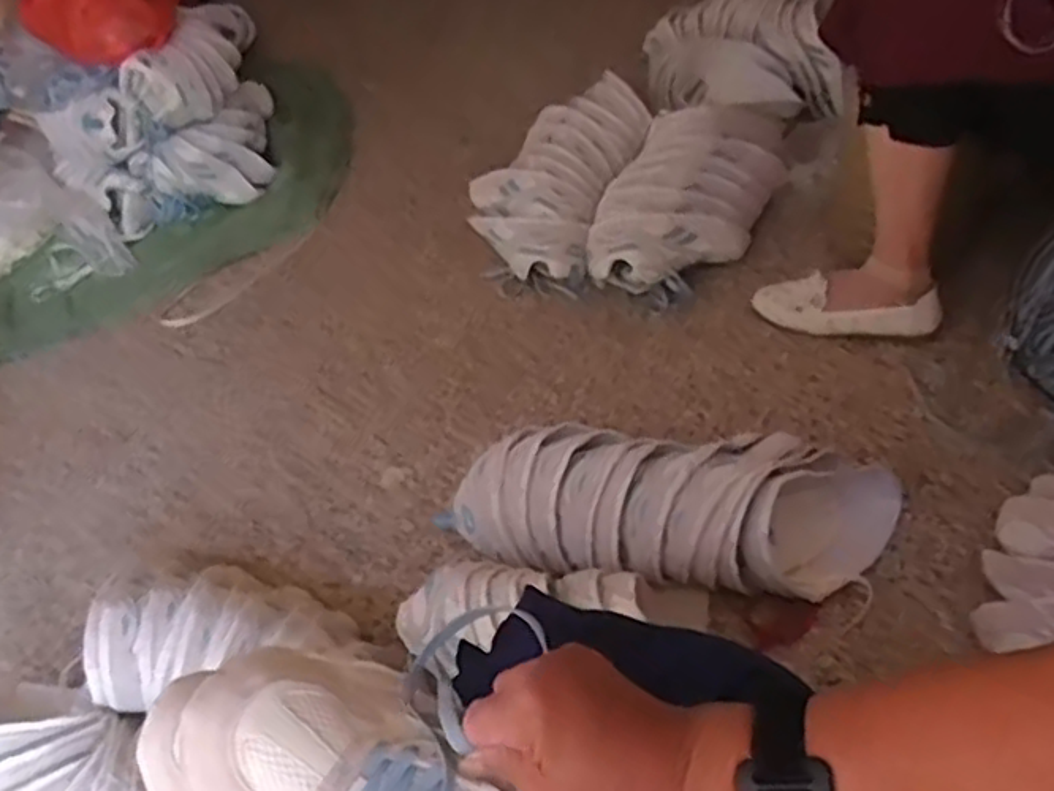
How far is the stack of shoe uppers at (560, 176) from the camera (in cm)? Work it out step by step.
Opposite edges: (646, 107), (498, 256)
True size ≈ 34.4 cm
Size in pixels = √((646 − 498)² + (256 − 107)²) = 210 px
Focal length ≈ 880 px
Depth = focal length × true size / size in pixels = 880 × 34.4 / 210 = 144.2 cm
